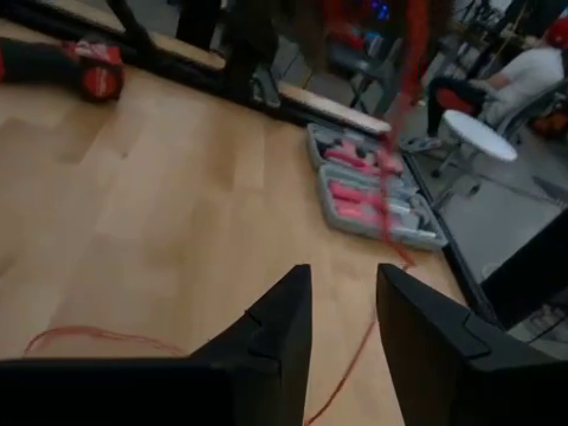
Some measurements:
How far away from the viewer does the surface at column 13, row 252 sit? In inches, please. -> It's roughly 12.8 inches from the lens.
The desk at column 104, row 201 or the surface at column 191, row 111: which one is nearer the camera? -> It looks like the desk at column 104, row 201 is nearer.
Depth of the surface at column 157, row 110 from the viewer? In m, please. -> I'd say 0.564 meters.
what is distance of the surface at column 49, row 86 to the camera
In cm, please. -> That's 50.5 centimeters.
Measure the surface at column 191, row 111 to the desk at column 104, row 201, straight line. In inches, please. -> Approximately 9.6 inches.
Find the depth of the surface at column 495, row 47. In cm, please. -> It's roughly 352.3 centimeters from the lens.
